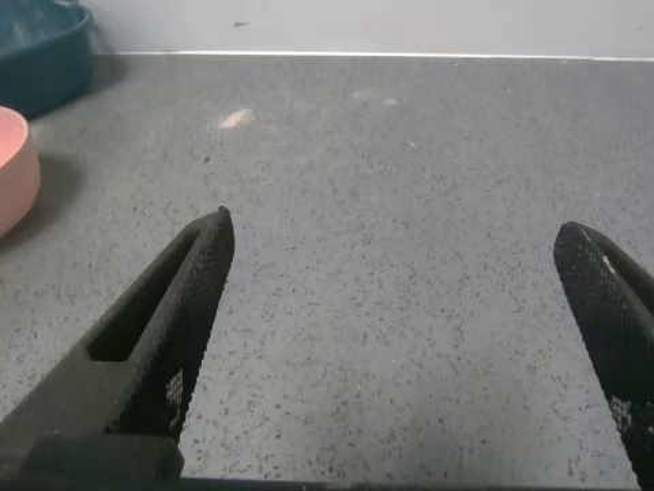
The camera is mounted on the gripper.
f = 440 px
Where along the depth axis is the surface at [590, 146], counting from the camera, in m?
0.430 m
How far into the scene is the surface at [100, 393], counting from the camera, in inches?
2.8 in
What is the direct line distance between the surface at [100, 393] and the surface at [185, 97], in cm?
53.4 cm
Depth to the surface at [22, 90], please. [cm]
48.7 cm
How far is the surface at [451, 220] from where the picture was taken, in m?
0.367 m
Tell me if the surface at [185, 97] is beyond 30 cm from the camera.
yep
